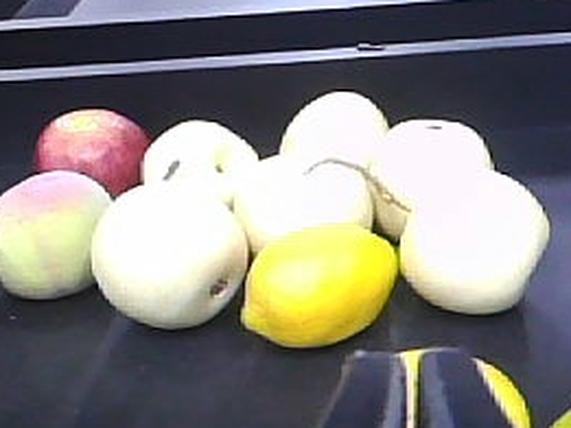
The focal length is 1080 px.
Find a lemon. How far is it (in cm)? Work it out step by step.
Location: (322, 282)
Edge pixels: (246, 284), (392, 284)
Span in the image = 392 - 246 = 146 px
Actual span: about 8.1 cm
Depth = focal length * actual span / span in the image = 1080 * 8.1 / 146 = 59.9 cm
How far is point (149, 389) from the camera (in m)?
0.582
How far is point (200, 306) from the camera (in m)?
0.613
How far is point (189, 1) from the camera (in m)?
1.210
